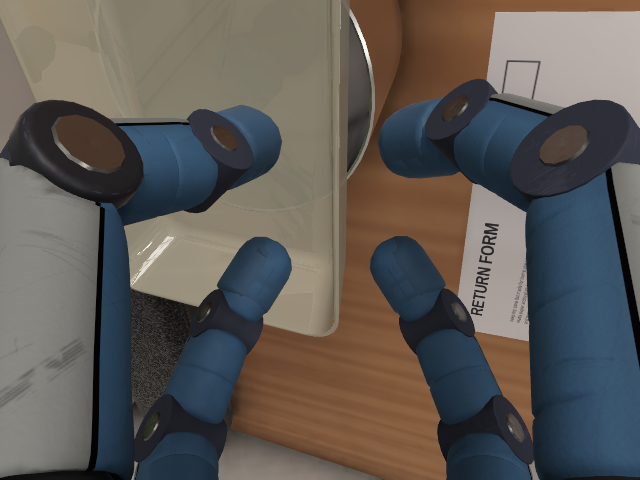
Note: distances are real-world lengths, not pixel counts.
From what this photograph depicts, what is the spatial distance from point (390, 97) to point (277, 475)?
453mm

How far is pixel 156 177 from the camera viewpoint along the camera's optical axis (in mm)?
80

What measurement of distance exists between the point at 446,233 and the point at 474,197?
32 mm

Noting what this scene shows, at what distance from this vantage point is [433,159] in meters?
0.11

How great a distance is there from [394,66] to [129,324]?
0.623ft

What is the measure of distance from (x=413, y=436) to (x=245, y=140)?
41.8cm

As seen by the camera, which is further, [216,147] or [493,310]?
[493,310]

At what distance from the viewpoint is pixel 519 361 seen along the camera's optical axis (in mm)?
342

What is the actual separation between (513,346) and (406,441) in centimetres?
18.4

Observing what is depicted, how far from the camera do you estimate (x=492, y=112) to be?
0.09 meters

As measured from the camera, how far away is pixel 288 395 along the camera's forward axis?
48.1cm

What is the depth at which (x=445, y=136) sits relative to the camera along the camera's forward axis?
97 millimetres

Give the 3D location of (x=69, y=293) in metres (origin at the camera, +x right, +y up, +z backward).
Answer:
(-0.028, -0.006, -0.054)

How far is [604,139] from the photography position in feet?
0.21

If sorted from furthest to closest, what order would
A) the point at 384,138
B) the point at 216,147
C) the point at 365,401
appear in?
the point at 365,401 → the point at 384,138 → the point at 216,147

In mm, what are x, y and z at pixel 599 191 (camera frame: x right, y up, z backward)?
(36, 6, -61)

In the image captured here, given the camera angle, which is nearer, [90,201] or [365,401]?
[90,201]

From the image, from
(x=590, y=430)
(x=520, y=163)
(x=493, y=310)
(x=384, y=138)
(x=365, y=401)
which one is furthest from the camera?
(x=365, y=401)

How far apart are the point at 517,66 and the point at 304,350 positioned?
0.947 ft

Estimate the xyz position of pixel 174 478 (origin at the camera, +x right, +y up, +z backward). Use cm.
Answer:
(-3.2, -5.3, -10.6)

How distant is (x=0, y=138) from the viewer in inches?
8.92

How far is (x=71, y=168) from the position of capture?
0.07 meters

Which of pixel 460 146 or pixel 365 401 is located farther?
pixel 365 401
